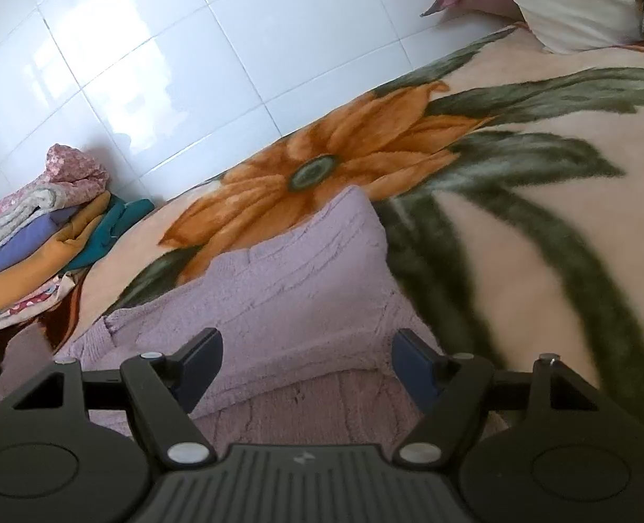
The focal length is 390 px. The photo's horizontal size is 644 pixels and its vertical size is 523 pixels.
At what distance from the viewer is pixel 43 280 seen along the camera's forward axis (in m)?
0.597

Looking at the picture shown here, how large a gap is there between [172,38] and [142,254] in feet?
1.507

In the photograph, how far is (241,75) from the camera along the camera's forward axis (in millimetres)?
740

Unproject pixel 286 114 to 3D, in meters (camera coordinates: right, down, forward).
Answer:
(-0.075, -0.313, 0.797)

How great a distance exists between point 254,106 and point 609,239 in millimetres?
753

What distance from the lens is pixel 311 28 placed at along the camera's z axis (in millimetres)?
714

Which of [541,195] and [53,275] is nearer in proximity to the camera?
[541,195]

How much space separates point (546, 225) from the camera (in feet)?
0.619

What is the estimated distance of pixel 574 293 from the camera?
5.97 inches

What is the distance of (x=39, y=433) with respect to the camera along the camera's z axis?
52 millimetres

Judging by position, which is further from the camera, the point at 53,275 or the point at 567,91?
the point at 53,275

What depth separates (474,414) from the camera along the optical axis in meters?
0.071

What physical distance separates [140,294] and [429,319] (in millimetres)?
430

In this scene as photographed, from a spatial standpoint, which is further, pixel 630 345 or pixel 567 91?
pixel 567 91

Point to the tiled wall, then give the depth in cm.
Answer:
(147,45), 67.4 cm

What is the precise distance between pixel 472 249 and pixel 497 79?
42.0cm

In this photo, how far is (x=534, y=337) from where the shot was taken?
5.86 inches

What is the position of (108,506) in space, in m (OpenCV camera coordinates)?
(-0.029, 0.035, 0.041)
